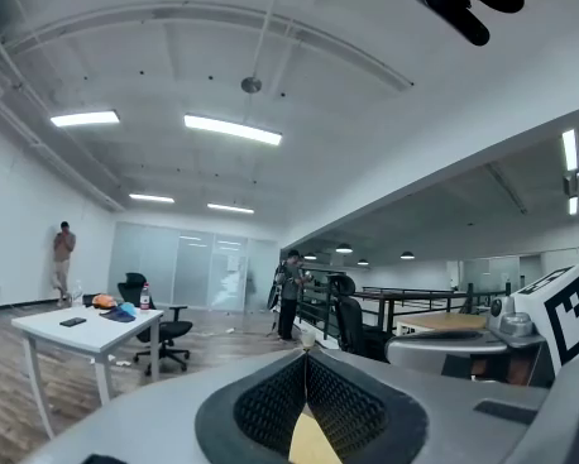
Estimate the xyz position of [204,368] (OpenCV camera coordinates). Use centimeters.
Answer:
(-103.2, 155.6, 181.4)

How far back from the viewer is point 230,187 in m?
5.466

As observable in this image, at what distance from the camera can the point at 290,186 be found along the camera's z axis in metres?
5.377

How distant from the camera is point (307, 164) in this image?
4.314 meters

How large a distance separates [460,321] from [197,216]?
6.628 metres

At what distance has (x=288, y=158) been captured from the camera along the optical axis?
4161 mm

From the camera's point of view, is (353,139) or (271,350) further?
(353,139)

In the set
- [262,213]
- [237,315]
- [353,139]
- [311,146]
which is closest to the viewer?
[353,139]

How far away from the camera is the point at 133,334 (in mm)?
844

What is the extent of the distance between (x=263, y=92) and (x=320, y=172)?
203.6 centimetres

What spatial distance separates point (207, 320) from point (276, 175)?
12.916 ft

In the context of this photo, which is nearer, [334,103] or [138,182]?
[334,103]

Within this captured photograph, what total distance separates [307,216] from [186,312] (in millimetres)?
4000

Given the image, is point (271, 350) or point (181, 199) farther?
point (181, 199)

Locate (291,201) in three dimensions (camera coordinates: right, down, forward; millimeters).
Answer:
(55, -958, 6035)

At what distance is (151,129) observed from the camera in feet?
10.759

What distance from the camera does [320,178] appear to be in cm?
408.2

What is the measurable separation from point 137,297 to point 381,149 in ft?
11.584

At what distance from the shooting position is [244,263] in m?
5.933

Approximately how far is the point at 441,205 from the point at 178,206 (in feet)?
26.004

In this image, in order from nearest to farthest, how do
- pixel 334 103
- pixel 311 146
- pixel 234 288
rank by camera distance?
pixel 334 103 → pixel 311 146 → pixel 234 288

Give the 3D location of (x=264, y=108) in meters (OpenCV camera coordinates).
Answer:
(-0.412, -1.992, 2.860)

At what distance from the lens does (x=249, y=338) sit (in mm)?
3124
